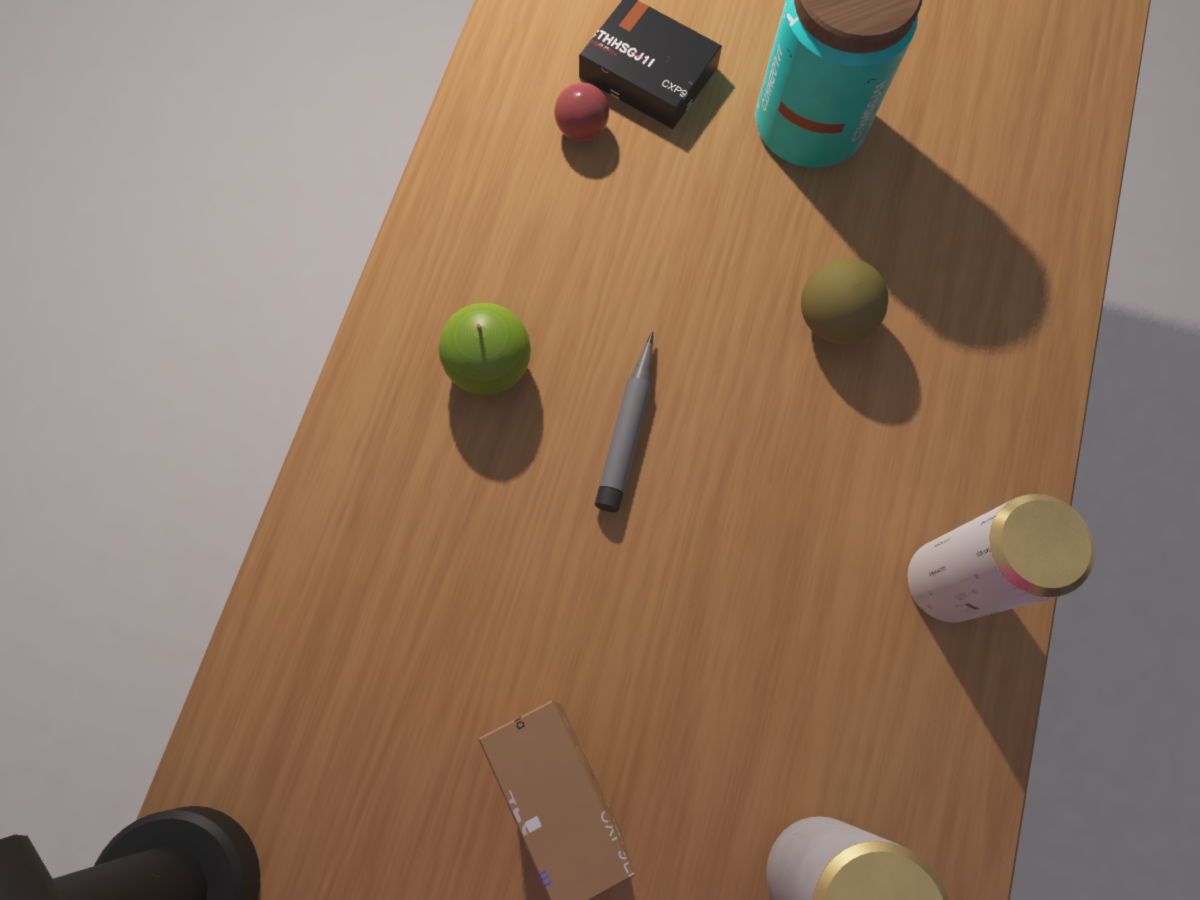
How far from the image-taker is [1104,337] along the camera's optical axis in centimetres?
140.3

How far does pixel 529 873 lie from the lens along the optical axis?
1.768ft

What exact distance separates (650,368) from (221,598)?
2.955 ft

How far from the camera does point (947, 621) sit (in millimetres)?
577

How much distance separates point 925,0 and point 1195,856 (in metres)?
1.13

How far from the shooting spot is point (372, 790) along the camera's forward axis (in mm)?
551

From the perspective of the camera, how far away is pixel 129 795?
3.940 ft

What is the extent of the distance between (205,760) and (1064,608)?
1152 millimetres

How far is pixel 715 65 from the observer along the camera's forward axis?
68.8 cm

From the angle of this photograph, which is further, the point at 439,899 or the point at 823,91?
the point at 823,91

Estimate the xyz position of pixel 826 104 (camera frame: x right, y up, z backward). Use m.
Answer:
(0.148, 0.226, -0.601)

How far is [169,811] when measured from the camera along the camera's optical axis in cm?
51.7

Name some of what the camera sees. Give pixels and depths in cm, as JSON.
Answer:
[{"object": "box", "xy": [558, 804], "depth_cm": 40.1}, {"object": "ball", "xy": [581, 111], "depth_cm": 64.4}]

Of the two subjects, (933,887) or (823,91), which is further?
(823,91)

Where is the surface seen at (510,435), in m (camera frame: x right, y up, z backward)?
(-0.060, 0.010, -0.614)

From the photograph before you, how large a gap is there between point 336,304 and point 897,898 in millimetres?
1195

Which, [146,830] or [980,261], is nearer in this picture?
[146,830]

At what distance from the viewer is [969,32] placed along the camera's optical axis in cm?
71.1
